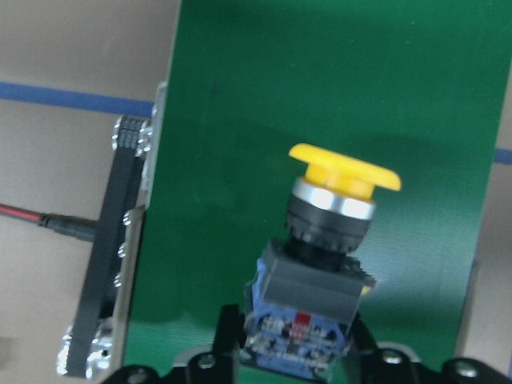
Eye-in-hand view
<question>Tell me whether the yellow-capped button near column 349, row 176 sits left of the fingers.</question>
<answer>No</answer>
